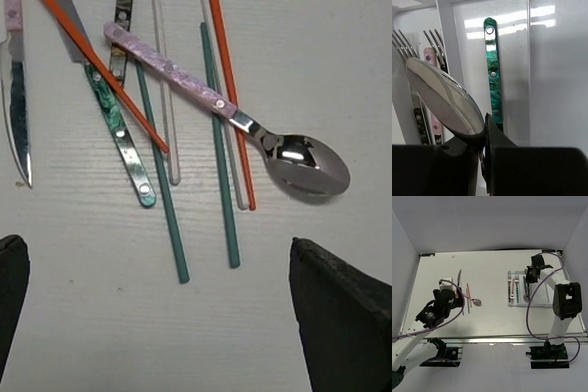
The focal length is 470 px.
Q: How far do the fingertips need to slide left or right to match up with the pink-handled spoon seen at (x=207, y=101)? [inches]
A: 1.1 inches to the right
Q: In image terms, is the teal-handled knife seen at (x=105, y=95) left of the end effector? (Y/N)
A: Y
Q: how far ahead of the gripper tips is the pink-handled spoon seen at (x=207, y=101) along its axis
[inches]
A: 7.5 inches
Q: Is the pink-handled knife seen at (x=12, y=47) further left than the gripper is? (Y/N)
A: Y
